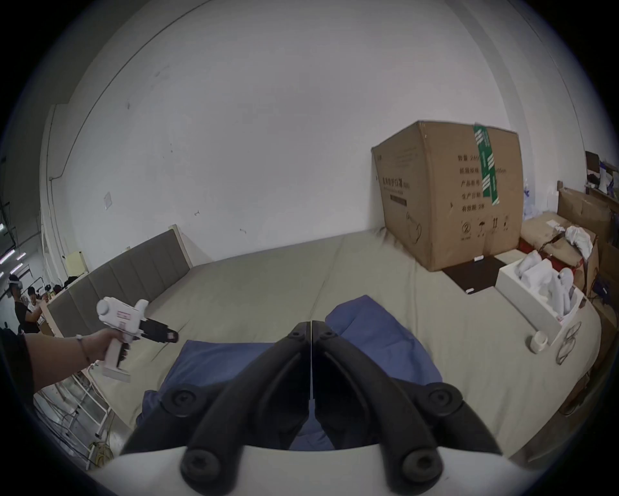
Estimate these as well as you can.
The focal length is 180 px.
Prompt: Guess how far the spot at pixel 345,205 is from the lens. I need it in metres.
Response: ~1.093 metres.

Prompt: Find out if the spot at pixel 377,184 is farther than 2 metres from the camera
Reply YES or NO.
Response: NO.

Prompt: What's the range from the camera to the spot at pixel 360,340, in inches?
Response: ~14.5 inches.

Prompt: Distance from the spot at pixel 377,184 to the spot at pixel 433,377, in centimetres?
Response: ~103.0 centimetres.

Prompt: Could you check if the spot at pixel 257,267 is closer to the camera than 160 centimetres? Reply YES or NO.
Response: YES.

